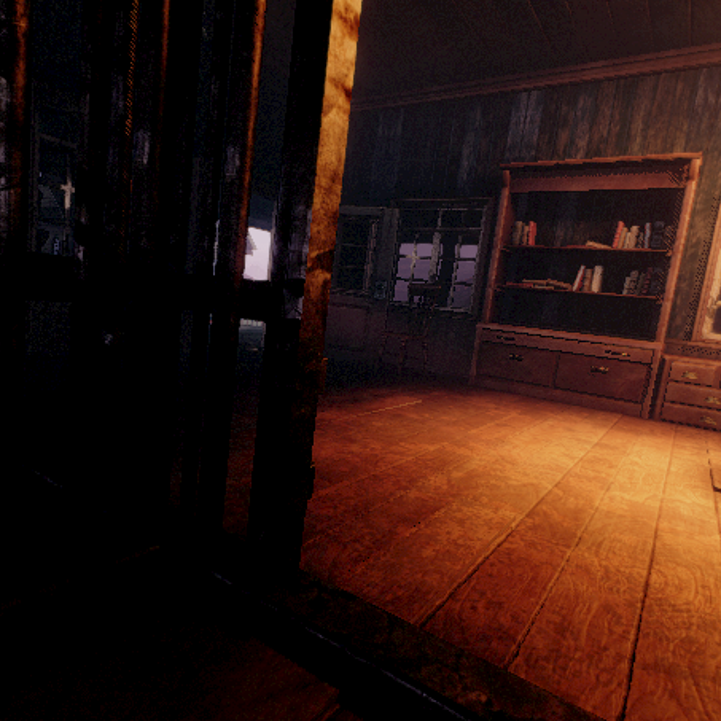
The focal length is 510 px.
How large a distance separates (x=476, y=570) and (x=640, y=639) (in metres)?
0.48

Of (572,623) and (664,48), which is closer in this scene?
(572,623)

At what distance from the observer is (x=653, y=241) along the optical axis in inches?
229

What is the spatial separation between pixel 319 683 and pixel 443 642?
0.30 metres

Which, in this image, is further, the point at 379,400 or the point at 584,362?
the point at 584,362

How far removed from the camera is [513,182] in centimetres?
636

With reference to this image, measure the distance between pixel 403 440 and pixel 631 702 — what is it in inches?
86.3

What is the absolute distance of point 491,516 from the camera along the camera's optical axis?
2.14 metres

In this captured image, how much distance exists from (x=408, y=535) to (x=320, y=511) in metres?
0.38

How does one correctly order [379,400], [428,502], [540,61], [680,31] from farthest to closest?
1. [540,61]
2. [680,31]
3. [379,400]
4. [428,502]

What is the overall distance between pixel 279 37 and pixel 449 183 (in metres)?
2.86

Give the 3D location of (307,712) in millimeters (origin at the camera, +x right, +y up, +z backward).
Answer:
(-106, -711, -1000)

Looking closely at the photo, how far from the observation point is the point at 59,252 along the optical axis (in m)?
31.2

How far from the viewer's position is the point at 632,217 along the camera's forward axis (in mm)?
6142

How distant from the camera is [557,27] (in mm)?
5612

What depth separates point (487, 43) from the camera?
6055 millimetres

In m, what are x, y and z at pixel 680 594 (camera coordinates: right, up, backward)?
(1.07, -0.79, -1.74)

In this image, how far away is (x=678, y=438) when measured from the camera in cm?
459

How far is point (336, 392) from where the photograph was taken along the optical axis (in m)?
4.81

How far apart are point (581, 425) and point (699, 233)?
9.42ft

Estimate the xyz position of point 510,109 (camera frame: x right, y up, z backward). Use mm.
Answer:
(1936, 3260, -6853)

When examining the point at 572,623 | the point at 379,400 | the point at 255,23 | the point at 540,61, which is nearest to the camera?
the point at 255,23

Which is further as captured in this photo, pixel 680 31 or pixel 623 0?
pixel 680 31
